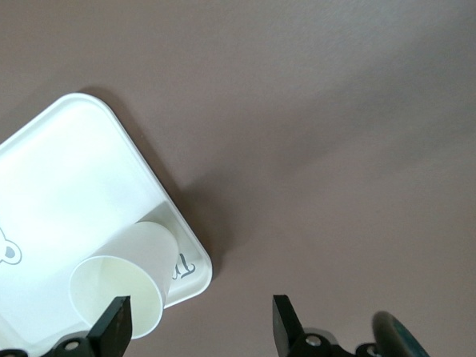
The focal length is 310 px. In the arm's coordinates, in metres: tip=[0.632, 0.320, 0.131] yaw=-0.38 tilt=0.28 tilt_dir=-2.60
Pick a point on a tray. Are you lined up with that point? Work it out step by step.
Tray: pixel (70, 180)
Where the gripper would land: (233, 210)
Gap right in the picture: about -0.154 m
Gap up in the picture: about 0.027 m
Picture right, in the arm's axes = (cos(yaw), sin(yaw)) = (cos(-0.38), sin(-0.38)) = (0.929, -0.371)
Picture up, in the arm's axes = (-sin(yaw), cos(yaw)) = (0.371, 0.929)
Move = gap right * picture right + gap up * picture up = -0.154 * (0.929, -0.371) + 0.027 * (0.371, 0.929) = (-0.133, 0.082) m
Goal = tip + move = (0.632, 0.320) + (-0.133, 0.082) = (0.499, 0.402) m
Length of the move = sqrt((-0.133)^2 + 0.082^2) = 0.156 m
Lined up (within 0.02 m)? 0.156 >= 0.02, so no
